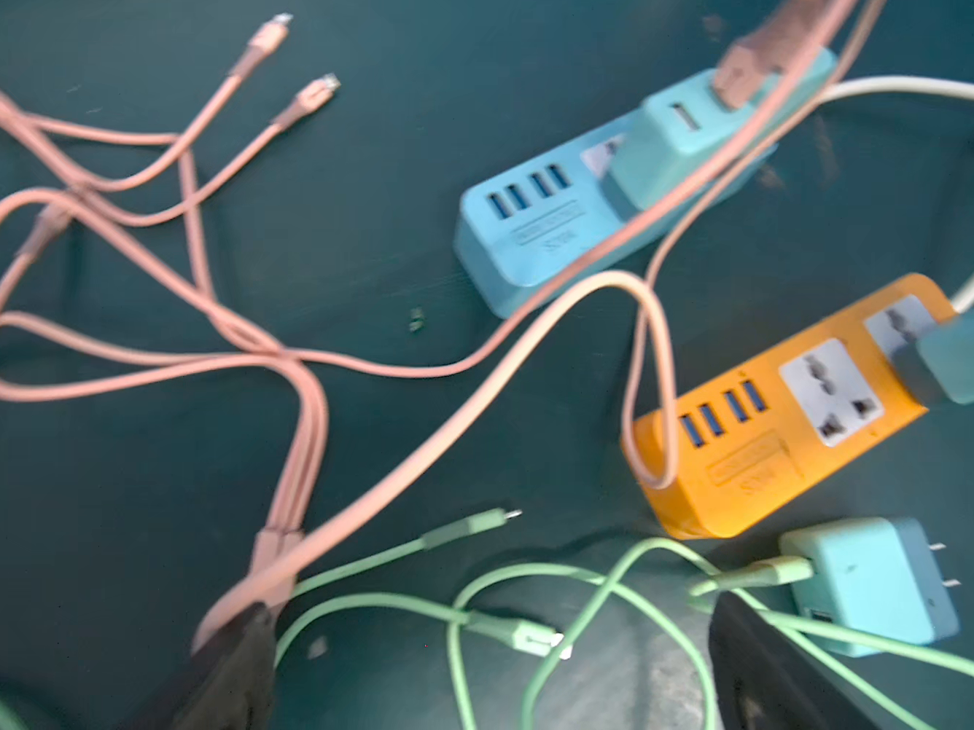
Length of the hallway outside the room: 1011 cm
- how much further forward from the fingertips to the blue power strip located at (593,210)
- 14.4 cm
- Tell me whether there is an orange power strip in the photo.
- Yes, there is an orange power strip on the right side.
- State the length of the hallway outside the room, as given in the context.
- The hallway outside the room is 1011 cm long.
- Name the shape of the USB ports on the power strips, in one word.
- Rectangular
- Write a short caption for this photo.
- Pink and green cables with power strips
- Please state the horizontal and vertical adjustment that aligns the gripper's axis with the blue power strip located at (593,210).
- Right: 4.4 cm and up: 3.6 cm
